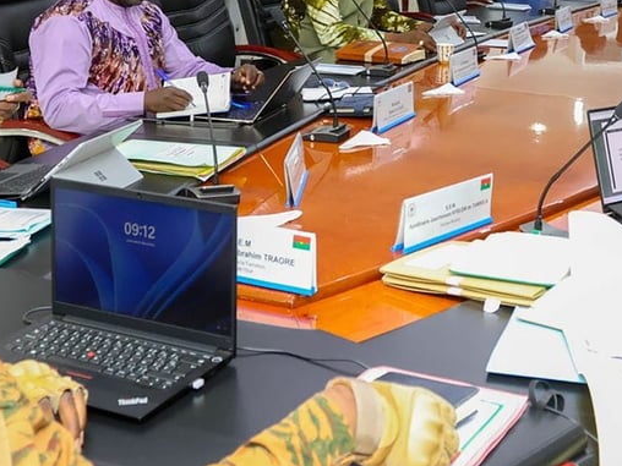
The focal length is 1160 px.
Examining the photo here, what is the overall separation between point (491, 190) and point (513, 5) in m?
4.41

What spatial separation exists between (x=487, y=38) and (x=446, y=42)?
47 cm

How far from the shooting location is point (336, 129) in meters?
2.64

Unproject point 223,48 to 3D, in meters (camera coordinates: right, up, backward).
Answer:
(-0.33, 0.70, -4.36)

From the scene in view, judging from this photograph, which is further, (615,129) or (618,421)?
(615,129)

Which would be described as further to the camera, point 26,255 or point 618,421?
point 26,255

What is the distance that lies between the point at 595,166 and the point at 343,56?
65.4 inches

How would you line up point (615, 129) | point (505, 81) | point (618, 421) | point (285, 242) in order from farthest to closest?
point (505, 81), point (615, 129), point (285, 242), point (618, 421)

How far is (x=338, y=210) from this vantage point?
2.04 meters

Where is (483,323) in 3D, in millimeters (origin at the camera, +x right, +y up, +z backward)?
(228, -120, -1533)

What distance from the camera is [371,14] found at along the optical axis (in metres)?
4.95

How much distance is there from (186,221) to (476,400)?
0.38 m

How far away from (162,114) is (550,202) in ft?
3.46

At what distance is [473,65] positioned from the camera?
135 inches

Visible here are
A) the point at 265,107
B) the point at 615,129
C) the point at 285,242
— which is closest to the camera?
the point at 285,242

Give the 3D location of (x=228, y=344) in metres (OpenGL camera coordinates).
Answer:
(-0.10, -0.13, -1.35)

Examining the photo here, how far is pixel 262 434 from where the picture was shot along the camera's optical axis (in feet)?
3.41

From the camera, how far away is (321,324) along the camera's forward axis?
5.06 ft

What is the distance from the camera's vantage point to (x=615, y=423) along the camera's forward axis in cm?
125

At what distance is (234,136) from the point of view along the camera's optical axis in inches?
100

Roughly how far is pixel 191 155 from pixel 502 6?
3869 mm

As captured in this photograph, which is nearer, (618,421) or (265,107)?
(618,421)

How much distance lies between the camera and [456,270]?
1636 mm
